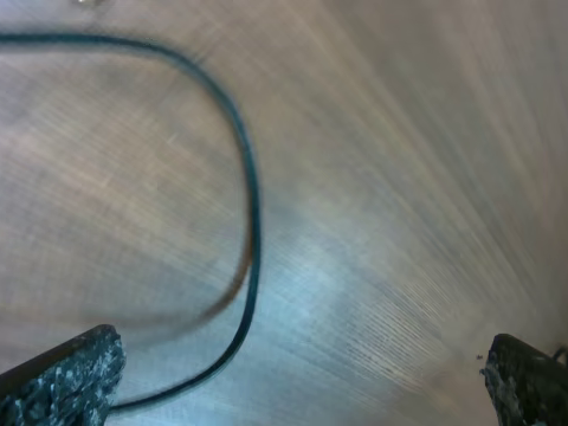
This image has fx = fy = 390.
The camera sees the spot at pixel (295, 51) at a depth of 8 inches.
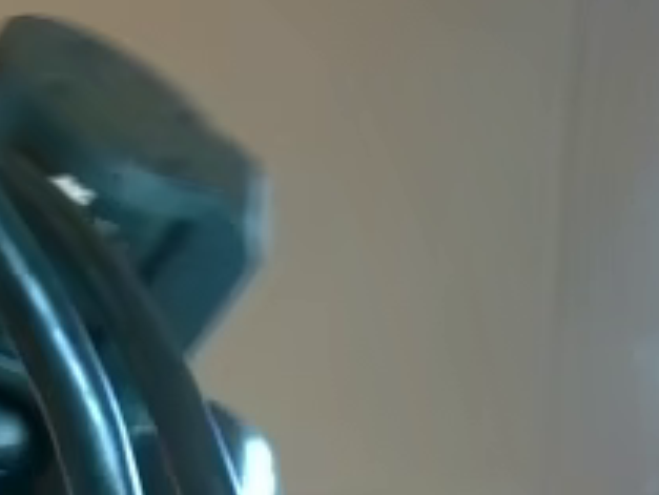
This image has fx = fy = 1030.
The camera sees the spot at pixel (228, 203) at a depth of 8 inches.
